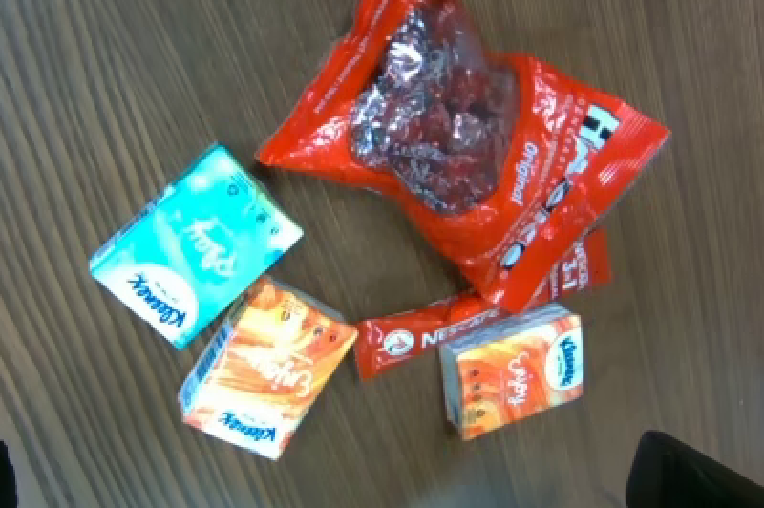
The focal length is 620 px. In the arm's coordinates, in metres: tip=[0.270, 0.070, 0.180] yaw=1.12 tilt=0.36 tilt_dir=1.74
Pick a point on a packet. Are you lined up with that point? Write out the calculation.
Packet: pixel (279, 344)
Where the gripper would land: (199, 232)
Error right in the picture ~ 0.033 m
Error up in the picture ~ -0.053 m
Picture right, in the arm's axes = (cos(yaw), sin(yaw)) = (cos(1.12), sin(1.12)) = (0.436, 0.900)
Picture up, in the arm's axes = (-sin(yaw), cos(yaw)) = (-0.900, 0.436)
Move = error right * picture right + error up * picture up = 0.033 * (0.436, 0.900) + (-0.053) * (-0.900, 0.436) = (0.062, 0.007) m
New position = tip + move = (0.270, 0.070) + (0.062, 0.007) = (0.332, 0.077) m
Distance to move = sqrt(0.062**2 + 0.007**2) = 0.062 m
Lined up (within 0.02 m)? 0.062 >= 0.02, so no
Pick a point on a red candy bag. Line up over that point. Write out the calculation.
Red candy bag: pixel (455, 127)
Where the gripper would land: (199, 232)
Error right in the picture ~ 0.108 m
Error up in the picture ~ 0.042 m
Picture right, in the arm's axes = (cos(yaw), sin(yaw)) = (cos(1.12), sin(1.12)) = (0.436, 0.900)
Picture up, in the arm's axes = (-sin(yaw), cos(yaw)) = (-0.900, 0.436)
Move = error right * picture right + error up * picture up = 0.108 * (0.436, 0.900) + 0.042 * (-0.900, 0.436) = (0.009, 0.116) m
New position = tip + move = (0.270, 0.070) + (0.009, 0.116) = (0.279, 0.186) m
Distance to move = sqrt(0.009**2 + 0.116**2) = 0.116 m
Lined up before moving (within 0.02 m)? 0.116 >= 0.02, so no
